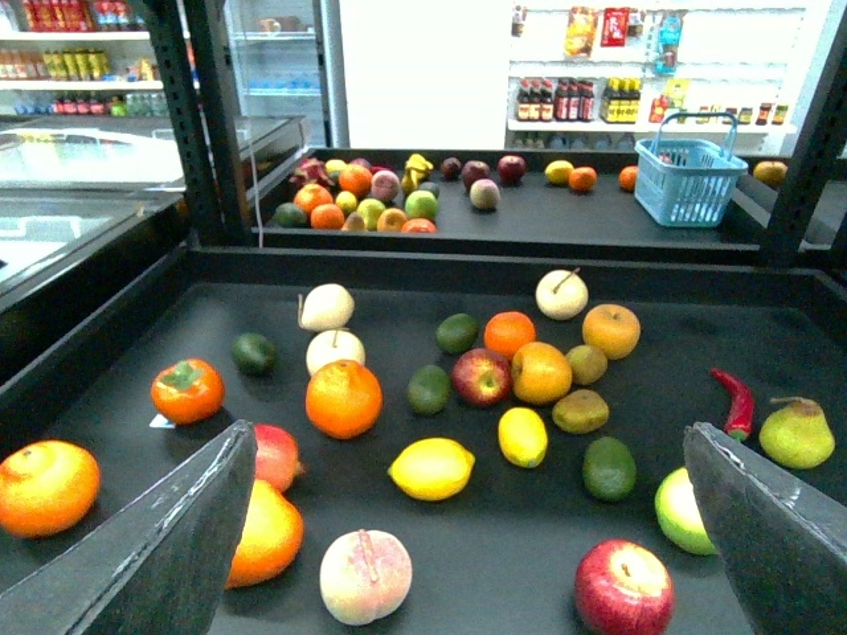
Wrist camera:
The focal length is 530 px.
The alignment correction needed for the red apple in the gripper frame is 165 millimeters right and 362 millimeters down.
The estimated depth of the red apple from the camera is 458 millimeters.
